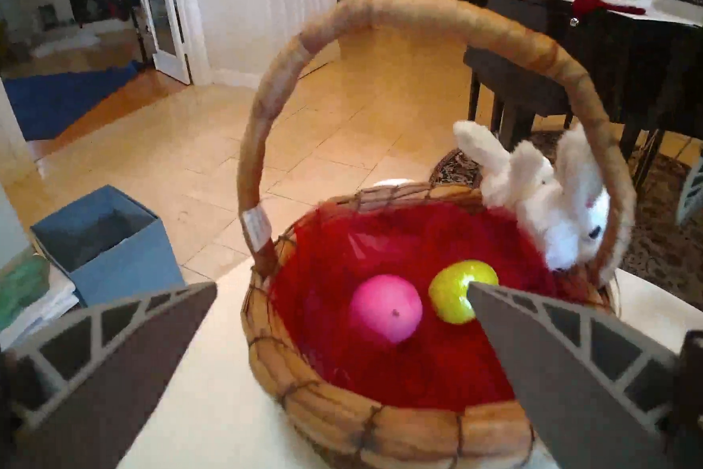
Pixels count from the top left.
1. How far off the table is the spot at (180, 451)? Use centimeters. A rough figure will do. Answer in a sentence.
It's 0 centimetres up.
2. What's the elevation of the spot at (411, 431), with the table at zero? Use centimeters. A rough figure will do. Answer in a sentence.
Its height is 13 centimetres.
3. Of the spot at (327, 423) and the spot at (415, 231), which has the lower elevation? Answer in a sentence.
The spot at (415, 231) is lower.
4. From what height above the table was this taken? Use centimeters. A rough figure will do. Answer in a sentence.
The camera is at 31 centimetres.
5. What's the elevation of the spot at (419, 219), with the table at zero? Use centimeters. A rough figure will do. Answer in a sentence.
It's 11 centimetres up.
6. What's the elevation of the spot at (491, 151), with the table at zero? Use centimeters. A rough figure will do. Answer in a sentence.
It's 18 centimetres up.
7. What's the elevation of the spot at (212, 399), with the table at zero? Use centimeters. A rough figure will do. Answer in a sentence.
It's 0 centimetres up.
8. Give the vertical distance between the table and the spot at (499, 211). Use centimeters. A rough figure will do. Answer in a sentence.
It's 14 centimetres up.
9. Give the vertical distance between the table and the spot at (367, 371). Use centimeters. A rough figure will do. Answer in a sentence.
It's 10 centimetres up.
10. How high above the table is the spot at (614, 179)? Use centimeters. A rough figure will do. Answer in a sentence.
Its height is 21 centimetres.
